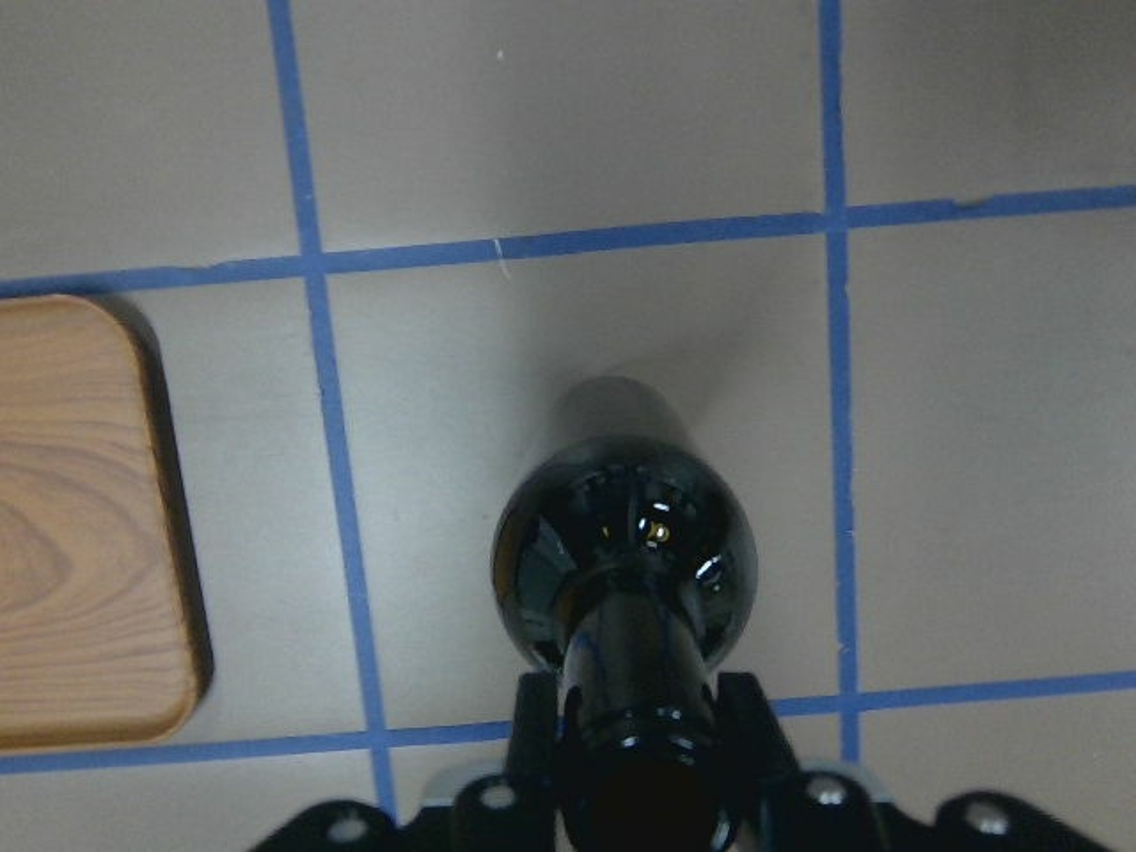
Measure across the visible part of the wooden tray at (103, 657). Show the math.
Real size ≈ 22.1 cm
Opposite edges: (103, 311), (103, 742)
Apparent size = 742 − 311 = 431 px
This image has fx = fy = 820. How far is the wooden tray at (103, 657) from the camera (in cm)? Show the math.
Depth = focal length × real size / apparent size = 820 × 22.1 / 431 = 42.0 cm
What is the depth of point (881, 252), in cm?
38.2
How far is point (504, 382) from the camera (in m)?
0.393
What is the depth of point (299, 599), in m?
0.412
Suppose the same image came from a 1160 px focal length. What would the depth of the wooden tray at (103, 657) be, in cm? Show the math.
Depth = focal length × real size / apparent size = 1160 × 22.1 / 431 = 59.5 cm
